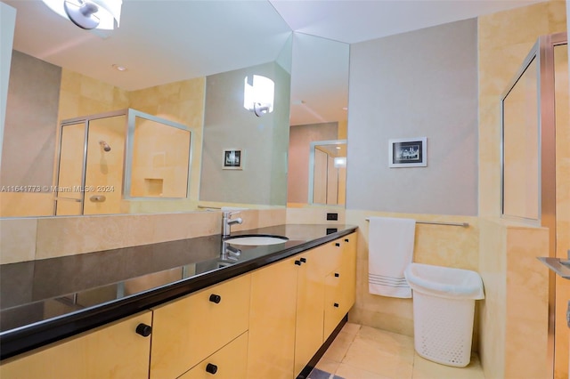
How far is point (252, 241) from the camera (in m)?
1.666
